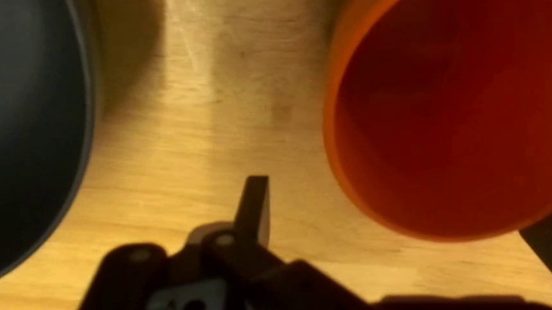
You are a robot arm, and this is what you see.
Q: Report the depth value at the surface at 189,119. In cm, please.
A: Its depth is about 20.7 centimeters.
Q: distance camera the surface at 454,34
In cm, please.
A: About 18.1 centimeters.
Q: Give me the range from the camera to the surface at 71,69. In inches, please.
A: The camera is 7.2 inches from the surface at 71,69.
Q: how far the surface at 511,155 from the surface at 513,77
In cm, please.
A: That's roughly 2.8 centimeters.
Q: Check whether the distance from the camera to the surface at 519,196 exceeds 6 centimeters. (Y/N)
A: Y
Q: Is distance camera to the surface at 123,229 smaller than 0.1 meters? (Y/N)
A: N
